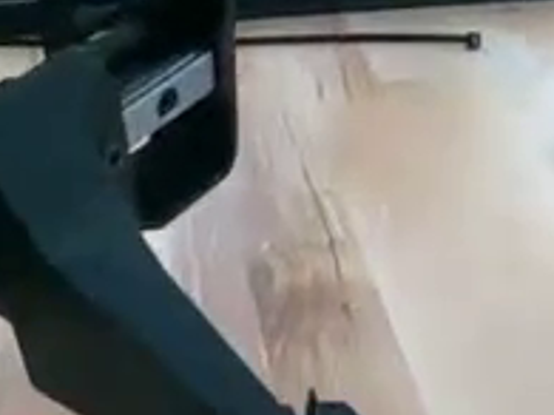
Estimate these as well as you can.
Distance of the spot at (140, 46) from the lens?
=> 18.4 cm.
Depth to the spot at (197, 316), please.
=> It's roughly 13.0 cm from the lens.
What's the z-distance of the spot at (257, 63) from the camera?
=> About 49.4 cm.
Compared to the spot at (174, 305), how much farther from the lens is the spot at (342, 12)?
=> 42.0 cm behind.
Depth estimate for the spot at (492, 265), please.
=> Looks like 34.6 cm.
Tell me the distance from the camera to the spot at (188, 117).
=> The camera is 20.1 cm from the spot at (188, 117).
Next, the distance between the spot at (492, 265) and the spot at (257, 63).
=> My estimate is 19.8 cm.
